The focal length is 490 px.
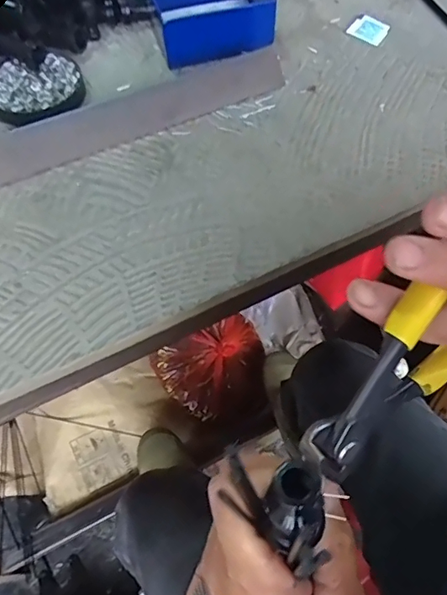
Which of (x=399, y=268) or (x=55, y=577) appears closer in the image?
(x=399, y=268)

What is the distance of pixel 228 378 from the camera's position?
102.8 cm

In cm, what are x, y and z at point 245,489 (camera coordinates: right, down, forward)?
(0.9, 7.5, 18.8)

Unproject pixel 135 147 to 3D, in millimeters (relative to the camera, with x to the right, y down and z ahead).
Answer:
(-75, -130, 427)

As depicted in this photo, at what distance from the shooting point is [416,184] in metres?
0.396

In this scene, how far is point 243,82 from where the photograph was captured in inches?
17.84

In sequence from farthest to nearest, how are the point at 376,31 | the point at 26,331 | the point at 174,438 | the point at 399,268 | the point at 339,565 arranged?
1. the point at 174,438
2. the point at 376,31
3. the point at 26,331
4. the point at 339,565
5. the point at 399,268

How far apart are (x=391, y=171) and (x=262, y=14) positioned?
0.656 ft

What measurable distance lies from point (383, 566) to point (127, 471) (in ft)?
2.019

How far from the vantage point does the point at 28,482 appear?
3.320 ft

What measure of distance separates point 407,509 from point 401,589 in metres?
0.074

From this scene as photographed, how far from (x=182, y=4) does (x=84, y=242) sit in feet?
0.957

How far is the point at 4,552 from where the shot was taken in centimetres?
87.1

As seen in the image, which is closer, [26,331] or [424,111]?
[26,331]

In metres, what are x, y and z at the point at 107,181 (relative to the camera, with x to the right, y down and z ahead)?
(-0.095, -0.095, 0.407)

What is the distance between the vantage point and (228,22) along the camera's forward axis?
0.463 metres

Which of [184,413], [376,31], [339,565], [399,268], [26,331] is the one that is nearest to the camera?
[399,268]

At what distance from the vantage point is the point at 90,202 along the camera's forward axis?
1.292ft

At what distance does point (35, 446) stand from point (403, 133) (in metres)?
0.949

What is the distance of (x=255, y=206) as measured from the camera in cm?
38.7

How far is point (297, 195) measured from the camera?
1.294 ft

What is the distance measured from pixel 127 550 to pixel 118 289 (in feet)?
0.945

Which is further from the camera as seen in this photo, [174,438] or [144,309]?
[174,438]
